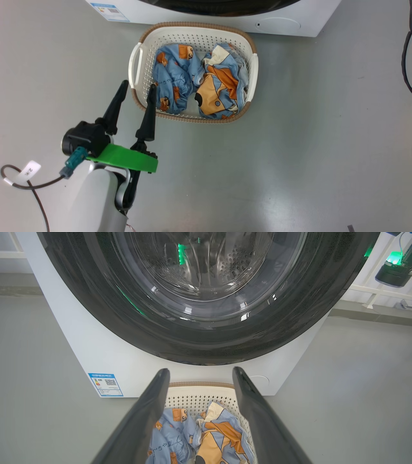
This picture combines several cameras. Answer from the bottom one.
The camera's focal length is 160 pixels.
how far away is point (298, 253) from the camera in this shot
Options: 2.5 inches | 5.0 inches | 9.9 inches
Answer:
9.9 inches
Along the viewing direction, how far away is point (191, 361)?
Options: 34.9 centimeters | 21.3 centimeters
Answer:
34.9 centimeters
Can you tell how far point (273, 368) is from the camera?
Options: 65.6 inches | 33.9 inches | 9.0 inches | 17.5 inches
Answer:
17.5 inches
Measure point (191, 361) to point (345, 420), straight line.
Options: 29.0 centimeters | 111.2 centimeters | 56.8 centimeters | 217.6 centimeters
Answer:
56.8 centimeters
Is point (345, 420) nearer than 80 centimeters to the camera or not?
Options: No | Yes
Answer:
Yes
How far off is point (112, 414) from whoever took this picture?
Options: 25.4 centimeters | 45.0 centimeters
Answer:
45.0 centimeters
